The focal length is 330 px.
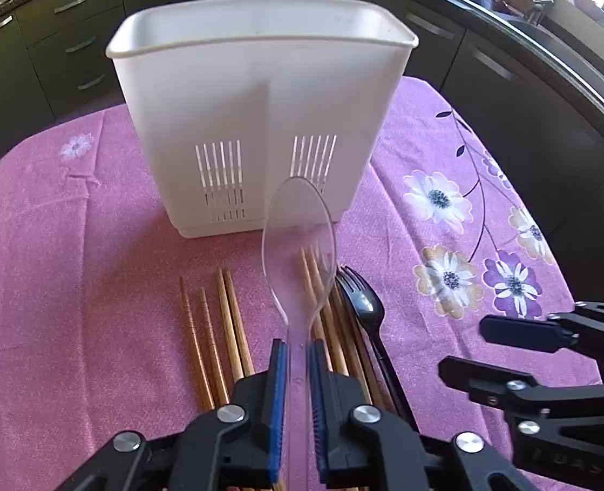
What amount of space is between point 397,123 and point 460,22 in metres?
0.44

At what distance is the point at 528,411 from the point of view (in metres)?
0.10

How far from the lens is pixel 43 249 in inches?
8.88

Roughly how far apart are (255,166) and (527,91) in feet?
2.02

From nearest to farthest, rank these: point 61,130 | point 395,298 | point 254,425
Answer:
1. point 254,425
2. point 395,298
3. point 61,130

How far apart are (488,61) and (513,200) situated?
0.41 m

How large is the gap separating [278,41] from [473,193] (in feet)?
0.87

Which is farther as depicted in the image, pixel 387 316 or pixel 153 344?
pixel 387 316

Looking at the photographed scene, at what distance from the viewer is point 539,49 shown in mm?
452

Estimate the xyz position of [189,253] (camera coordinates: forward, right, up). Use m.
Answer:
(0.239, -0.084, -0.005)

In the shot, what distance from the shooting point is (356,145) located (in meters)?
0.19

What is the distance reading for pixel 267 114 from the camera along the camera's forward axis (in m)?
0.16

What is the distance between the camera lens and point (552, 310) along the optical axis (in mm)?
247

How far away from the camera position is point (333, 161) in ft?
0.65

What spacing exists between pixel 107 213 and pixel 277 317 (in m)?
0.17

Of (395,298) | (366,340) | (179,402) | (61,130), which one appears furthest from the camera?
(61,130)

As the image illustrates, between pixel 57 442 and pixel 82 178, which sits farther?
pixel 82 178

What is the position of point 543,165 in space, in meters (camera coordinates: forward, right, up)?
(0.539, 0.496, 0.174)

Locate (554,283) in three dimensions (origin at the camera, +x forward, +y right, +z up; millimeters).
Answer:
(262, 255, -33)

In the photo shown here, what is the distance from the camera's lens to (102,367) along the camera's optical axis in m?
0.19

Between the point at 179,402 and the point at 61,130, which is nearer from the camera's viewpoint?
the point at 179,402

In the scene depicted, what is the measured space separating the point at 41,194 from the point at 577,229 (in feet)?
2.90

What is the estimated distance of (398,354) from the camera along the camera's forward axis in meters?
0.22
